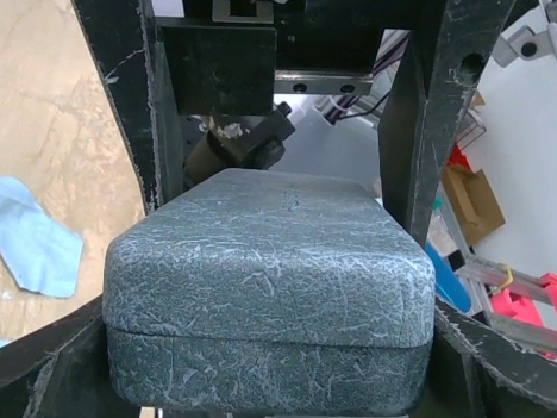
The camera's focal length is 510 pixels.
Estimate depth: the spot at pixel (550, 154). 2556mm
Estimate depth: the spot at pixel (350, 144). 878mm
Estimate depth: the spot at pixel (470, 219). 2803mm
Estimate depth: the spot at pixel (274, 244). 102mm
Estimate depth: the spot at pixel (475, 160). 2960mm
